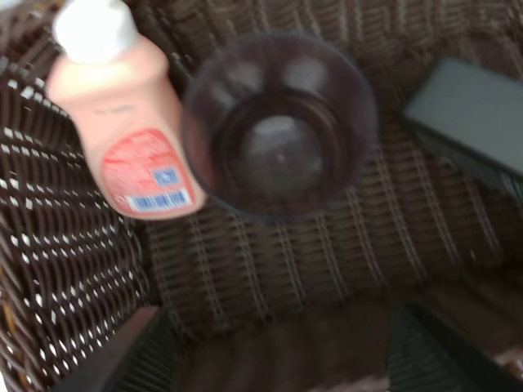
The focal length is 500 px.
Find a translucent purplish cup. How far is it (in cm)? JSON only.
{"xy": [280, 118], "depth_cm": 26.7}
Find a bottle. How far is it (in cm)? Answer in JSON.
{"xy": [109, 81], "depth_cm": 18.2}
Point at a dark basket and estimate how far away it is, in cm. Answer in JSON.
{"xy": [417, 228], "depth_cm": 26.1}
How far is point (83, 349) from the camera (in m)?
0.218
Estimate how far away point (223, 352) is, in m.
0.250
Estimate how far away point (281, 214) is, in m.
0.267
